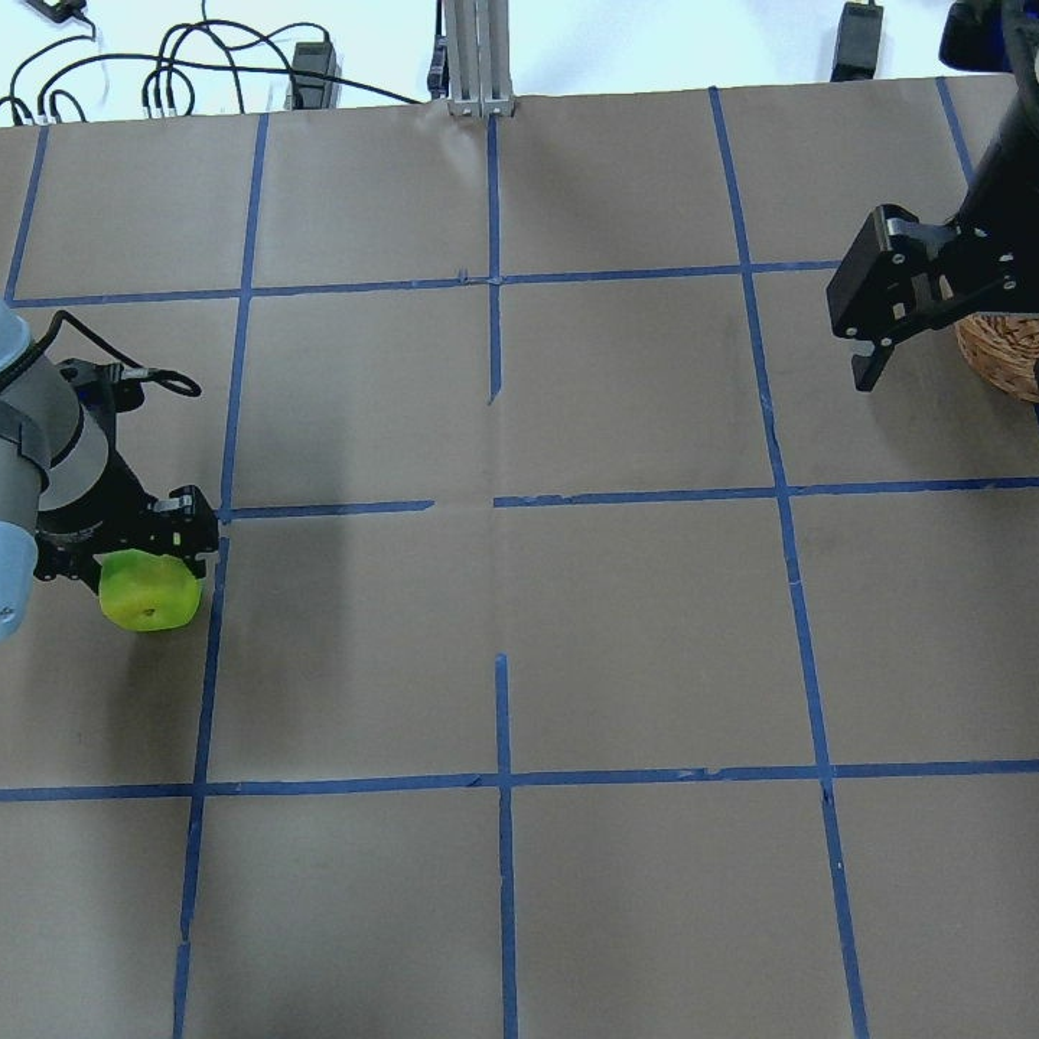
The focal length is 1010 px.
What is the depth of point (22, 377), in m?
0.554
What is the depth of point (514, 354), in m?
0.948
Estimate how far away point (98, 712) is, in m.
0.829
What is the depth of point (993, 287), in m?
0.431
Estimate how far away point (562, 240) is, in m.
0.996
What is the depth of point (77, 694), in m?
0.832
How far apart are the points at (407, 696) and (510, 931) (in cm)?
19.5
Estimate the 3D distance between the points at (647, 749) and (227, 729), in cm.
33.7
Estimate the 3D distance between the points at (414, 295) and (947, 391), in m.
0.500
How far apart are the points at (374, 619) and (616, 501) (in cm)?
23.3
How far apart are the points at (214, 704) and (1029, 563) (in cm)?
68.2
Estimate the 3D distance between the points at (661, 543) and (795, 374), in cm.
21.0
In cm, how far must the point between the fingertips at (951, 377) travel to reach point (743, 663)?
35.2
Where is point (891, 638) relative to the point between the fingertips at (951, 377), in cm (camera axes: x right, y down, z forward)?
9.3, 16.9, 30.1
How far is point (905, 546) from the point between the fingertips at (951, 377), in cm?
36.4
